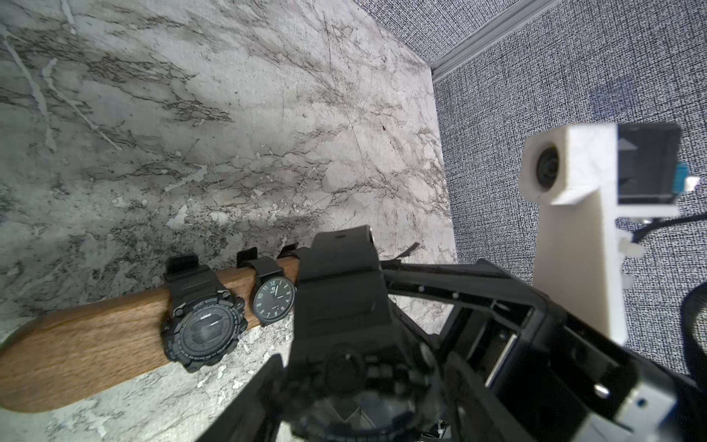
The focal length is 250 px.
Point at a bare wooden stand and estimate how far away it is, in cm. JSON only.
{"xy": [84, 348], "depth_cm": 14.3}
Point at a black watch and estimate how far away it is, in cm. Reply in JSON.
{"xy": [204, 324], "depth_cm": 17.4}
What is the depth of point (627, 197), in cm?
10.0
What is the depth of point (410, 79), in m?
0.618
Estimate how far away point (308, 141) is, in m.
0.374
